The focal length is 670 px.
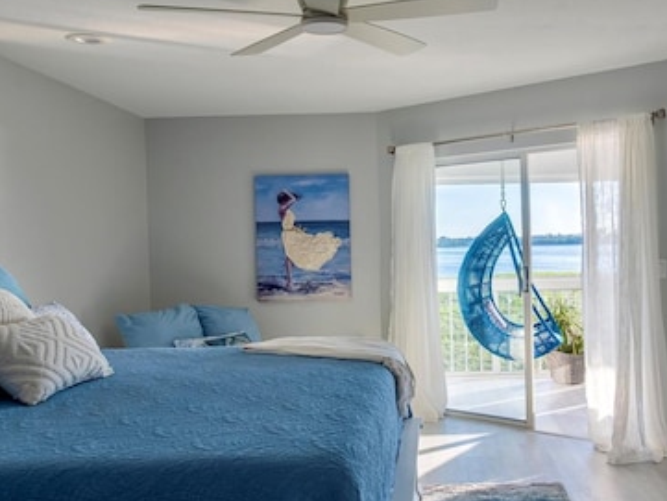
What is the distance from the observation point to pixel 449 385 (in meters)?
5.10

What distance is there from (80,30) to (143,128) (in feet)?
7.22

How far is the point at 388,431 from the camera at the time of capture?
2.18 m

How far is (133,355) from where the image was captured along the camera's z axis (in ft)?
9.74

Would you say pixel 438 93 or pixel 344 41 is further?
pixel 438 93

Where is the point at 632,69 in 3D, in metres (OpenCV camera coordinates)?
(1.82, -1.11, 3.88)

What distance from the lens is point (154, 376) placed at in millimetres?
2504

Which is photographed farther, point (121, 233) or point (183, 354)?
point (121, 233)

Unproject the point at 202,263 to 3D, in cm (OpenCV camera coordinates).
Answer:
(-100, 10, 544)

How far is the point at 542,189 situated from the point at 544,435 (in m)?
1.65

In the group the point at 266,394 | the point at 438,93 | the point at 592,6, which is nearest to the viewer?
the point at 266,394

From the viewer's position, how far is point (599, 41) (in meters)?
3.38

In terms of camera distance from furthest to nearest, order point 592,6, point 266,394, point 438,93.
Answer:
point 438,93 > point 592,6 > point 266,394

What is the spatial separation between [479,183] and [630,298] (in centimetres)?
141

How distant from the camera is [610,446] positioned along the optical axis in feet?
12.4

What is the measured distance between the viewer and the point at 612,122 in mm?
3902

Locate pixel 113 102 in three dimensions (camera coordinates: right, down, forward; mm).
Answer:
(-1506, -1031, 4927)

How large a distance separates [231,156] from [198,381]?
10.7 ft

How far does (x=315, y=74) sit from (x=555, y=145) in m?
1.61

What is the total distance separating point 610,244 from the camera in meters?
3.91

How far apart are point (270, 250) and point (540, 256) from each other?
2084mm

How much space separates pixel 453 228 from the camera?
15.9 feet

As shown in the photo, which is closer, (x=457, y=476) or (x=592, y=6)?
(x=592, y=6)
